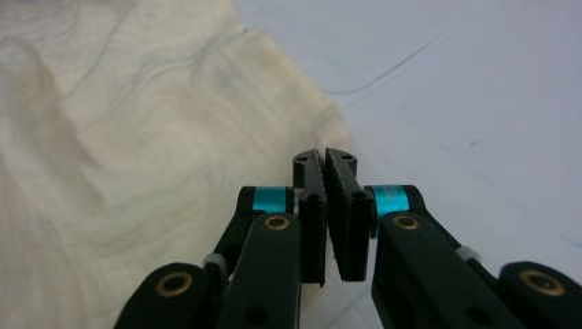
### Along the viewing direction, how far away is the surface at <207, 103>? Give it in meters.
around 0.161 m

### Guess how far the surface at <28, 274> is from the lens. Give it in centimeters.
around 12.4 cm

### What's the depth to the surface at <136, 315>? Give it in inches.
around 1.9 in

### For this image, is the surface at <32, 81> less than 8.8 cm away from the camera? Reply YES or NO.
NO

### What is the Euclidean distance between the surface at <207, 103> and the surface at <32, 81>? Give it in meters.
around 0.113 m

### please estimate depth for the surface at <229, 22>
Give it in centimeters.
around 19.5 cm

